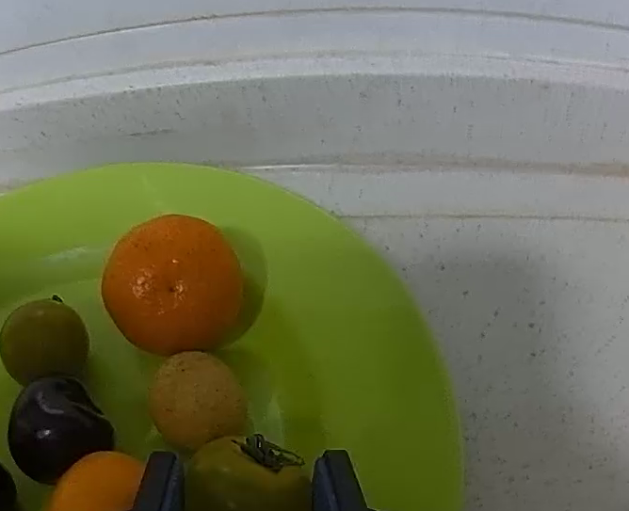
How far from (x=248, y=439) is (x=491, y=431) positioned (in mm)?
73

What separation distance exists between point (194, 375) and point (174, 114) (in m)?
0.114

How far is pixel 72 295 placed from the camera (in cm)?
18.6

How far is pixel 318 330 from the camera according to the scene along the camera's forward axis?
0.528 ft

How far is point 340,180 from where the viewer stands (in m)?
0.226

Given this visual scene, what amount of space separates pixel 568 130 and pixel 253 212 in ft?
0.424

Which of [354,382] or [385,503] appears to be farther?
[354,382]

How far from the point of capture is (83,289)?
0.614ft

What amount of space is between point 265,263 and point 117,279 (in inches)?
1.82

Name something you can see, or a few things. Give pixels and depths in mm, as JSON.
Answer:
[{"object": "plate", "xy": [381, 341], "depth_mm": 154}, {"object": "dark stem", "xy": [266, 453], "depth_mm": 120}]

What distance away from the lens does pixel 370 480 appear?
13.1cm

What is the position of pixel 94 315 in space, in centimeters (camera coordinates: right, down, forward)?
(-7.2, 1.9, 17.9)

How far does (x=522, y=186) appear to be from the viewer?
22.2 centimetres

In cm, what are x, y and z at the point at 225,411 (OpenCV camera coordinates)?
(-2.2, 3.8, 13.7)

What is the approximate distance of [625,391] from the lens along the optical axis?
160mm

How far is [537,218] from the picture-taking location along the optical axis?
21.0 cm

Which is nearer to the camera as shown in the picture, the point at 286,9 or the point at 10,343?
the point at 10,343

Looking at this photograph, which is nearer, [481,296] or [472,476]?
[472,476]
